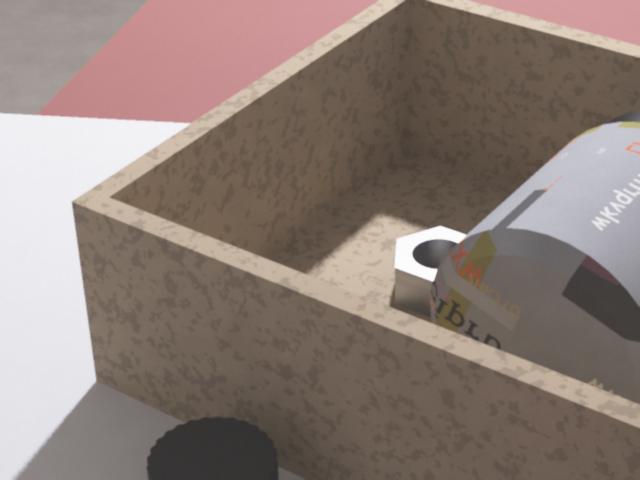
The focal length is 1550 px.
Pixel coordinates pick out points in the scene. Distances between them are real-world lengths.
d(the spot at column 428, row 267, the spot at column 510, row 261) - 12.0 centimeters.
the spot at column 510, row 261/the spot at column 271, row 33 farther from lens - The spot at column 271, row 33.
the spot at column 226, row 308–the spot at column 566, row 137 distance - 19.4 centimeters.
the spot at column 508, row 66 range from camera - 61.7 centimeters.
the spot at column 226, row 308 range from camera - 48.4 centimeters.
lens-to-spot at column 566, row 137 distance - 61.7 centimeters.
